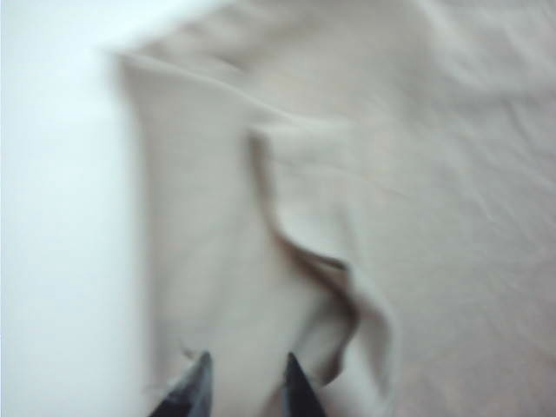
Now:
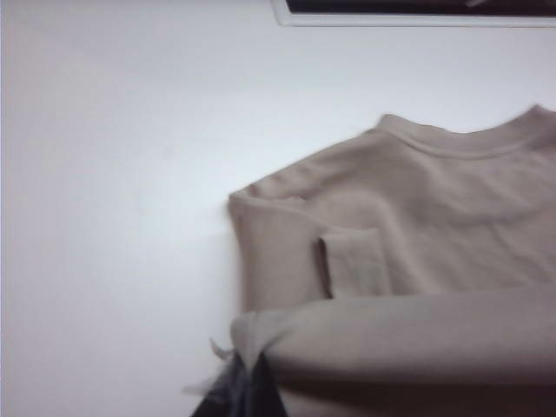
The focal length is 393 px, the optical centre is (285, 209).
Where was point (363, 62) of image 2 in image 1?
out of view
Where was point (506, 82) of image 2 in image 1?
out of view
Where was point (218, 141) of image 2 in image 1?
out of view
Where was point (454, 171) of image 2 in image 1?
[469, 23]
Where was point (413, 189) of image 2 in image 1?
[407, 51]
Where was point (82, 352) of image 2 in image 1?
out of view
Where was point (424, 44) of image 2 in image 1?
out of view
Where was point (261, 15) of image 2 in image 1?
out of view
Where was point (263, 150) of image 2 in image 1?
out of view
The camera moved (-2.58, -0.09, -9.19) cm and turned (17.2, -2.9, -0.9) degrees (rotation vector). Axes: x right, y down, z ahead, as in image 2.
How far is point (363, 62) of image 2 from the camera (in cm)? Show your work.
In image 1: out of view, so can't triangulate
Estimated depth ≈ 35.4 cm
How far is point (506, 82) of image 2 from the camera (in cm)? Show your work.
In image 1: out of view, so can't triangulate
Estimated depth ≈ 38.5 cm
